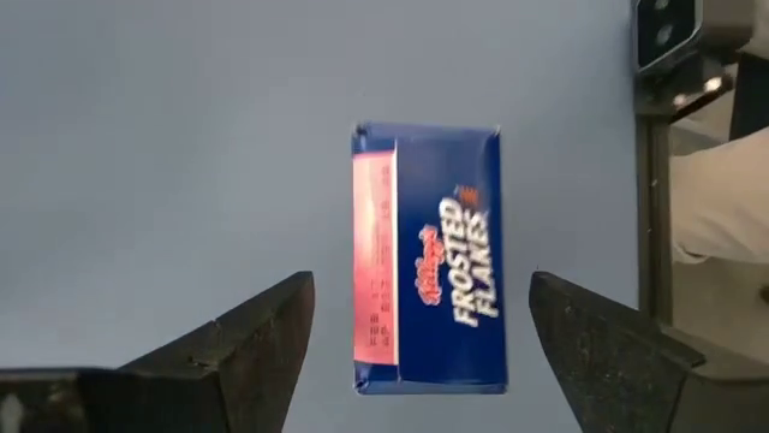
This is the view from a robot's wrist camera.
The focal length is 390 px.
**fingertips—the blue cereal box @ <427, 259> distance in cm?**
1.5 cm

